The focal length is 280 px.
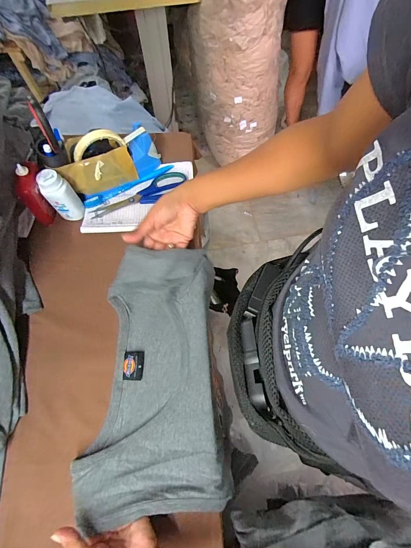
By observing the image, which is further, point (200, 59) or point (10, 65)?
point (10, 65)

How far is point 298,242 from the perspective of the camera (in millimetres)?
1419

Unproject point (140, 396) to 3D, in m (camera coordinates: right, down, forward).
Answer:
(-0.097, 0.182, 0.410)

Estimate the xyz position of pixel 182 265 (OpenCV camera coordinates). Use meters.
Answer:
(-0.038, -0.014, 0.451)

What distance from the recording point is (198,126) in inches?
69.62

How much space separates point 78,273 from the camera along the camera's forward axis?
480 mm

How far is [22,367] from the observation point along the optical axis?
41.0 cm

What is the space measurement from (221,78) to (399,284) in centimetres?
123.8

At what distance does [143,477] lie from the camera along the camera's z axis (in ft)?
1.192

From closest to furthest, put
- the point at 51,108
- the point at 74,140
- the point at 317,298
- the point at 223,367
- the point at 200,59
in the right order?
the point at 317,298 → the point at 74,140 → the point at 51,108 → the point at 223,367 → the point at 200,59

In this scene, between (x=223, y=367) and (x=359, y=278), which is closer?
(x=359, y=278)

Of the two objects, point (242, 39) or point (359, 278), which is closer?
point (359, 278)

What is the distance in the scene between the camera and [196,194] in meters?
0.418

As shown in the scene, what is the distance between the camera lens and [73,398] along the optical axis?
41.1 cm

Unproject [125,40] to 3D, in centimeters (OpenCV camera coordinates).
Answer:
(-44.8, -130.6, 154.2)

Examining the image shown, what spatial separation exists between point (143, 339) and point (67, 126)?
23.94 inches

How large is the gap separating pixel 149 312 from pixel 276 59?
1.189 m

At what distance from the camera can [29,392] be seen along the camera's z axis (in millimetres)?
406

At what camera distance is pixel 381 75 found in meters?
0.208

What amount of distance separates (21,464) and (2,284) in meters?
0.254

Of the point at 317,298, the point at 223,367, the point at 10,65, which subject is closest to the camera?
the point at 317,298

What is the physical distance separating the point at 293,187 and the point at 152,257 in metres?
0.234

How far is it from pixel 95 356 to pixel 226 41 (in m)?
1.156
